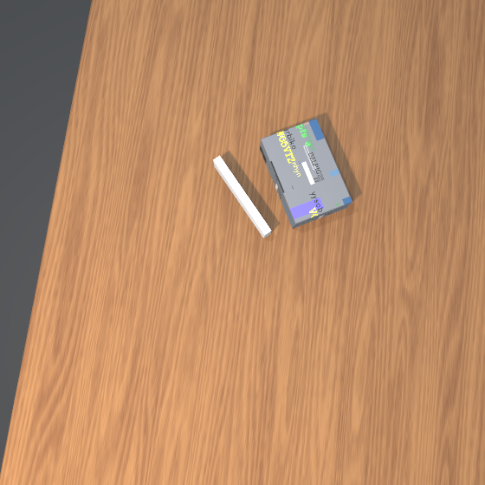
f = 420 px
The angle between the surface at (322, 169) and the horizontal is 0°.
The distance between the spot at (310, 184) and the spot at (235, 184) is 76 mm.
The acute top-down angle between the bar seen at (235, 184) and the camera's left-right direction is 56°.
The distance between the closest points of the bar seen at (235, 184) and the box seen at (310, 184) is 24 mm.
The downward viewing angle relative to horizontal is 82°.
